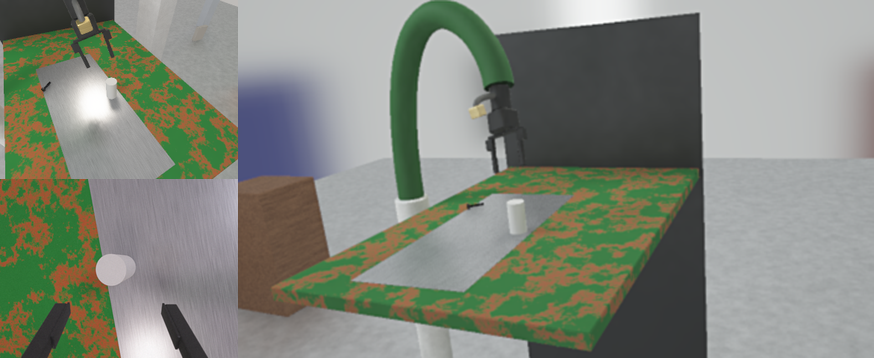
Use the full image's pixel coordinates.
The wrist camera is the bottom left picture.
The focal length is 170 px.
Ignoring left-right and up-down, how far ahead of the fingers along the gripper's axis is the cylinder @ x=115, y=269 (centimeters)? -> 7.2 cm
